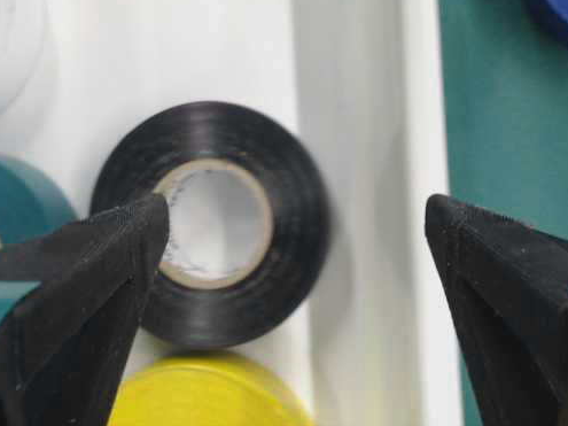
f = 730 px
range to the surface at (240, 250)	224 mm
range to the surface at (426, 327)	181 mm
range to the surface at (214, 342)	208 mm
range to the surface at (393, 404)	209 mm
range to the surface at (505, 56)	218 mm
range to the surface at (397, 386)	204 mm
